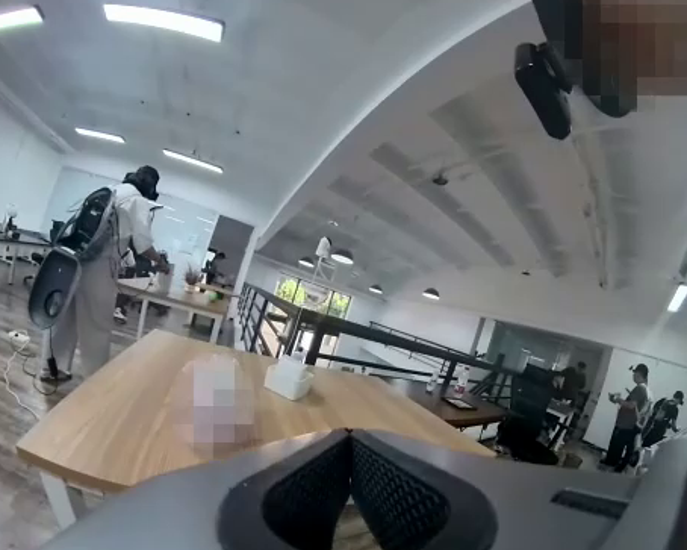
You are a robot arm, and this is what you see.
Please identify which of the spot at (333, 108) and the spot at (345, 346) is nearest the camera.
The spot at (333, 108).
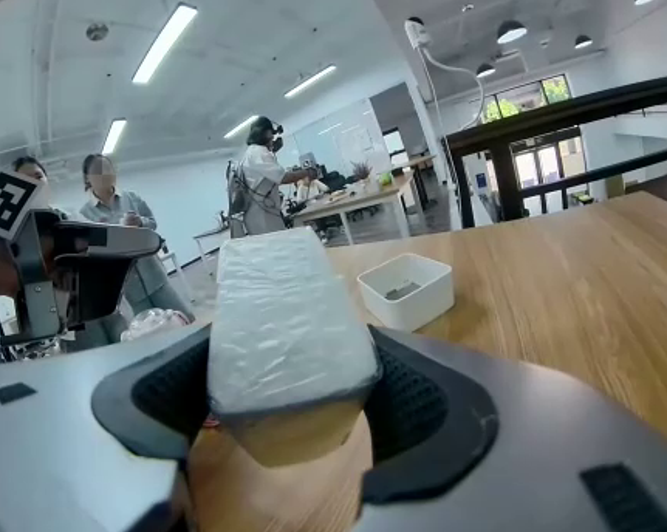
Please identify which of the spot at (245, 56) and the spot at (424, 133) is nearest the camera.
The spot at (245, 56).
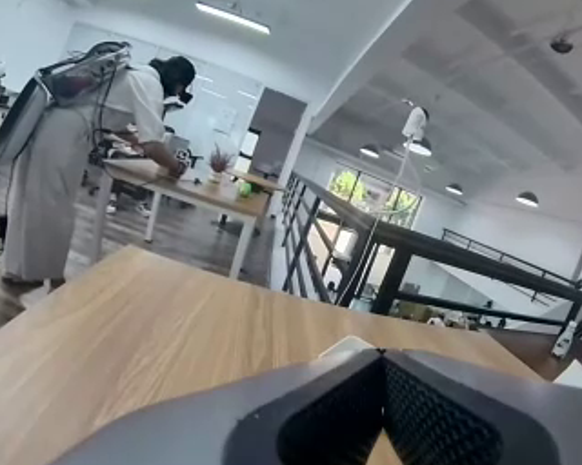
Please identify which of the spot at (570, 57) and the spot at (153, 120) is nearest the camera.
The spot at (153, 120).
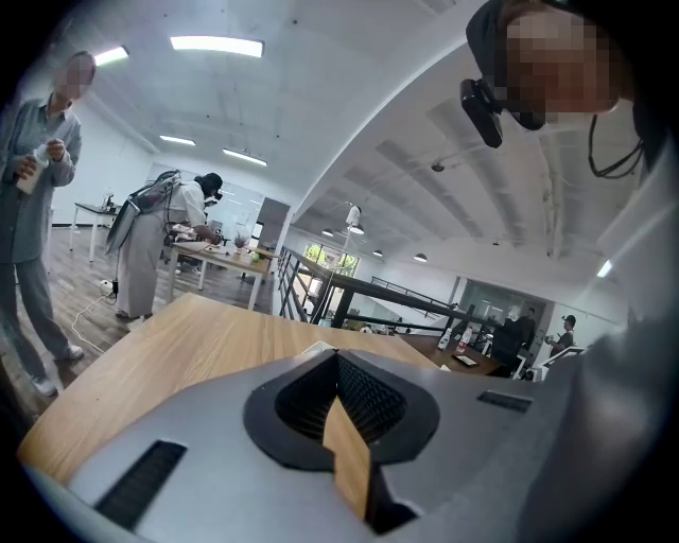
Please identify which of the spot at (337, 336) and the spot at (397, 342) is nearest the camera.
The spot at (337, 336).
